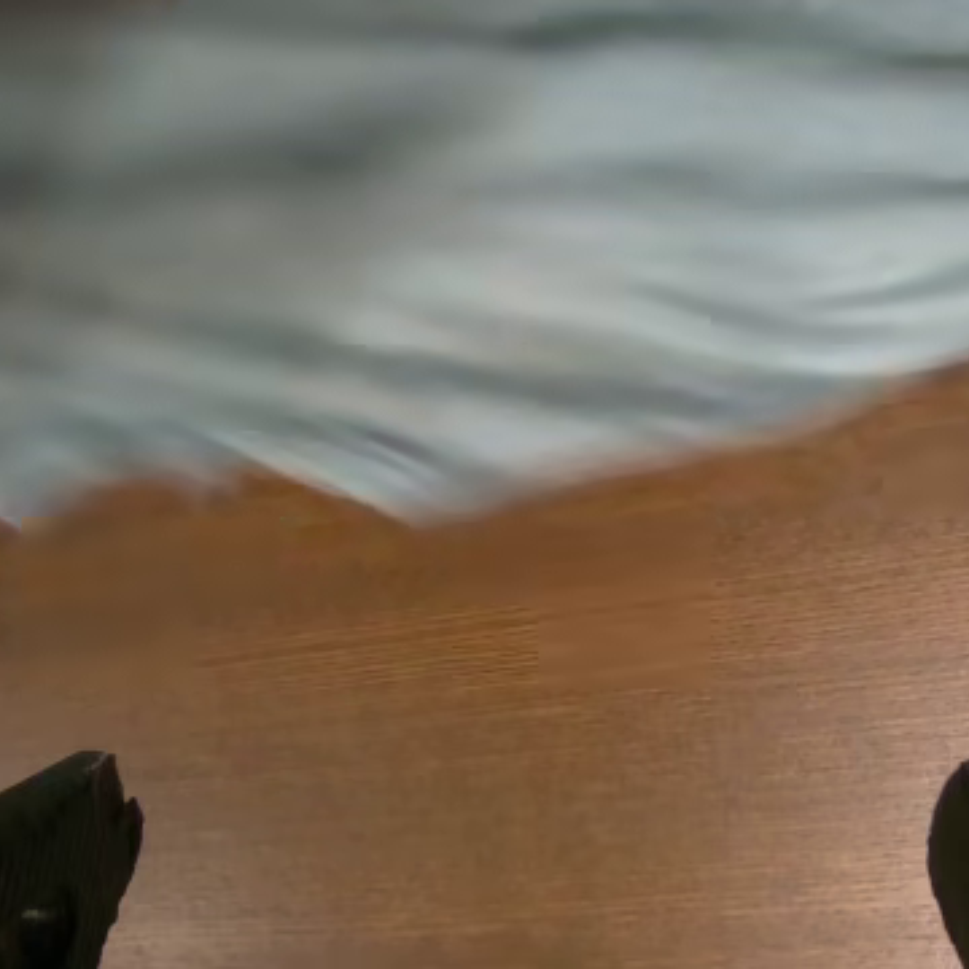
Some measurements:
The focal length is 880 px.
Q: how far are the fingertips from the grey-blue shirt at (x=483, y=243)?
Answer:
About 23.7 cm
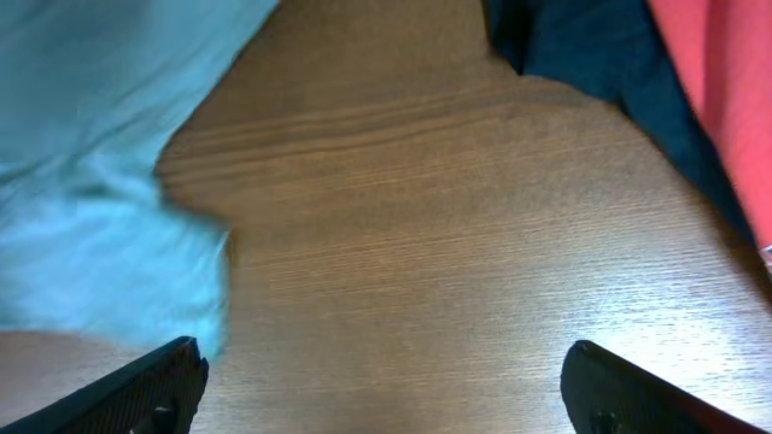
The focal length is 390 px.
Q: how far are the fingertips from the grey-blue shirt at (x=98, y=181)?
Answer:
About 30.4 cm
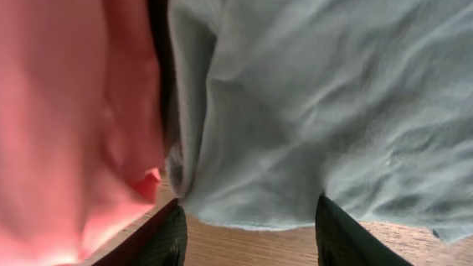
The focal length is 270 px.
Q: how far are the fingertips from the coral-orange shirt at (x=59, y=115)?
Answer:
About 6.5 cm
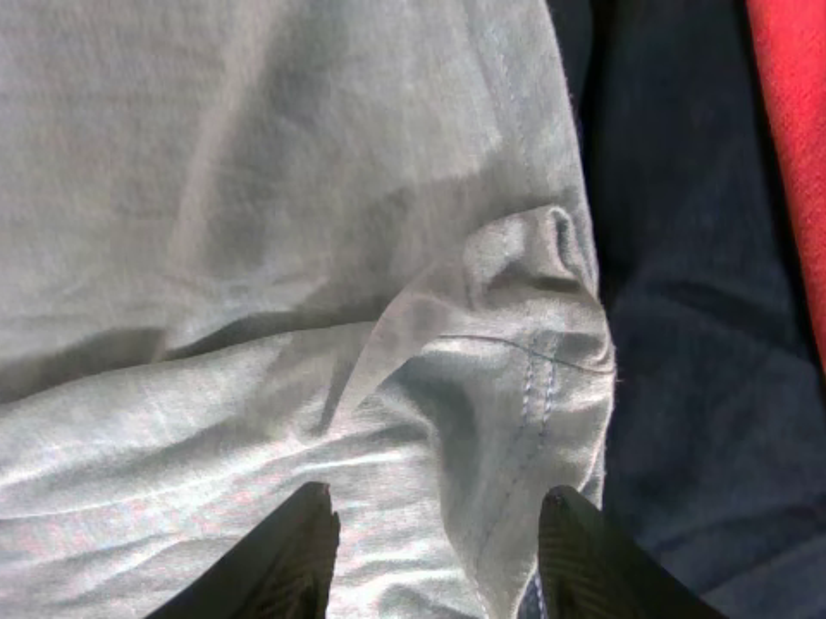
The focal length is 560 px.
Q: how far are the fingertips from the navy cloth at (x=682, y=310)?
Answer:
About 6.9 cm
